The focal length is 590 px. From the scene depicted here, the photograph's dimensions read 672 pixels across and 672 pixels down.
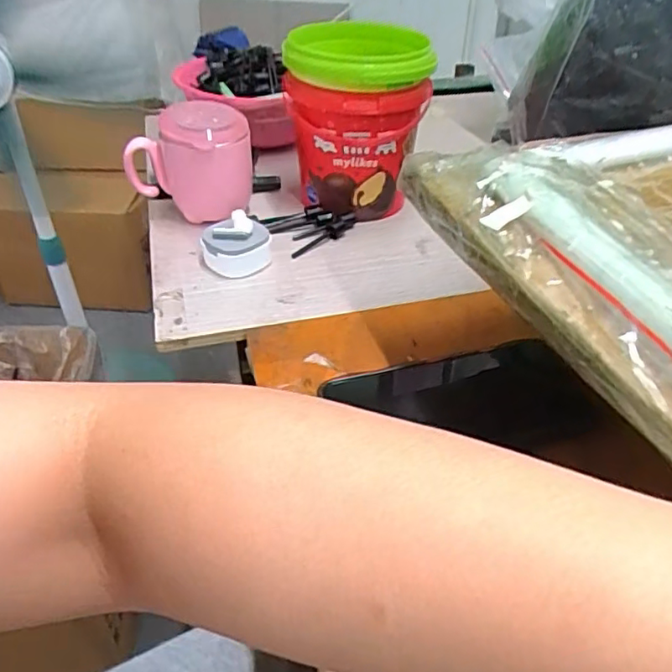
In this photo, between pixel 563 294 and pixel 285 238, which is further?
pixel 285 238

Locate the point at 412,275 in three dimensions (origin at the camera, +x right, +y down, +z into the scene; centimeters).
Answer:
(6.6, -5.2, 49.8)

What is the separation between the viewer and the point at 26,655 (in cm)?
57.3

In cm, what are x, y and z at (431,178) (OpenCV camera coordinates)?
(5.6, -9.3, 33.8)

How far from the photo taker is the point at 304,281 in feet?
1.619

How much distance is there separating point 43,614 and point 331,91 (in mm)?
434

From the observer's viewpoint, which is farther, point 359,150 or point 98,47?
point 98,47

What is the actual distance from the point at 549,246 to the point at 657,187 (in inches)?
4.43

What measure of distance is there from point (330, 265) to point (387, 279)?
53 millimetres

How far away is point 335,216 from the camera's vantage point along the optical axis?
55.4cm

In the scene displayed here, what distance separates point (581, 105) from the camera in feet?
1.378

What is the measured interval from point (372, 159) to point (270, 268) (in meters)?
0.141

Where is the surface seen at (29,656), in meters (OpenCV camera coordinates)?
(-0.289, 0.302, 0.574)

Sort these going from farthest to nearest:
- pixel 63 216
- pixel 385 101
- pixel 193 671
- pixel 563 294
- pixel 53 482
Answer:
1. pixel 63 216
2. pixel 385 101
3. pixel 193 671
4. pixel 563 294
5. pixel 53 482

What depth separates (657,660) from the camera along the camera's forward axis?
0.091 m

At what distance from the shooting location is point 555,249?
0.851 feet

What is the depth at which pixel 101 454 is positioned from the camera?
15.6cm

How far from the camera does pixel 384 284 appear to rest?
489 millimetres

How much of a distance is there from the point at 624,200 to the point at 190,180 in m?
0.383

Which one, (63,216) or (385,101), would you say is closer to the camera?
(385,101)

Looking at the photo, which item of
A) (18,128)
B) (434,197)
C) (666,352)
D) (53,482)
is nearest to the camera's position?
(53,482)

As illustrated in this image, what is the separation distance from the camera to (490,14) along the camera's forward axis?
169.5cm

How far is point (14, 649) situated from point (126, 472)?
1.810 feet
